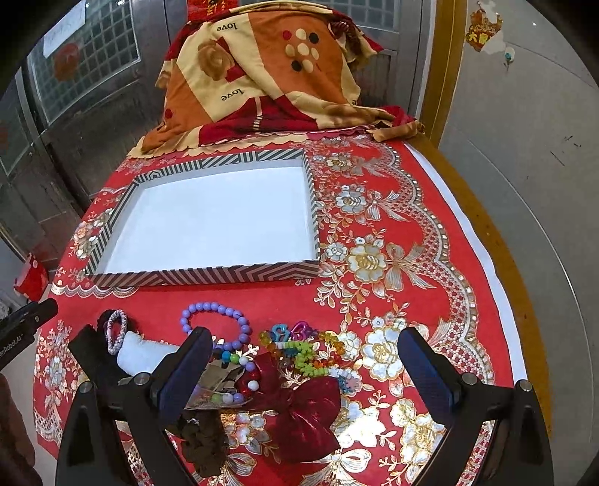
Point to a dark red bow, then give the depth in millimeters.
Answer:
[303, 411], 160 millimeters

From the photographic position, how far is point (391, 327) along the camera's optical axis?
22.0 cm

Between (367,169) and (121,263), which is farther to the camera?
(367,169)

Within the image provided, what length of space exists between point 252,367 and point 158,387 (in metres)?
0.137

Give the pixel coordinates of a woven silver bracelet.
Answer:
(117, 331)

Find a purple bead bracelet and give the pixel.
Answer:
[215,323]

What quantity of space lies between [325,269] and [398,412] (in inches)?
6.84

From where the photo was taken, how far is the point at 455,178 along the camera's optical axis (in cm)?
36.8

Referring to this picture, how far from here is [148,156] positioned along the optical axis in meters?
0.453

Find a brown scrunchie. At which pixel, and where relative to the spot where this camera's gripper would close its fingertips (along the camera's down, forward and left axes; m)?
(204,445), offset (0.121, 0.014, 0.086)

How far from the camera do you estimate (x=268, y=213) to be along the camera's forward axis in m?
0.310

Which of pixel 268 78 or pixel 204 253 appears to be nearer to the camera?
pixel 204 253

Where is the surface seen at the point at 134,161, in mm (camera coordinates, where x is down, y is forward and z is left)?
(-283, 457, 454)

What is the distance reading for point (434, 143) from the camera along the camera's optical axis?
68.9 cm

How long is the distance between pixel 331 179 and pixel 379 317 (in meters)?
0.236

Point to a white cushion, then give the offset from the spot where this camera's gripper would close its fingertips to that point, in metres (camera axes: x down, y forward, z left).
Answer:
(144,355), offset (0.050, 0.041, 0.152)

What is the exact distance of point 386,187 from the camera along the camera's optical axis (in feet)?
1.133

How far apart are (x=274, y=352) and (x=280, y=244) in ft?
0.450

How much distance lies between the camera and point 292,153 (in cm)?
35.2

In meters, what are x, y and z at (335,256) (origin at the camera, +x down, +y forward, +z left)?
(-0.011, 0.272, -0.040)

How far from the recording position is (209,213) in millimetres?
314

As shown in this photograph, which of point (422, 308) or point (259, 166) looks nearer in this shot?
point (422, 308)
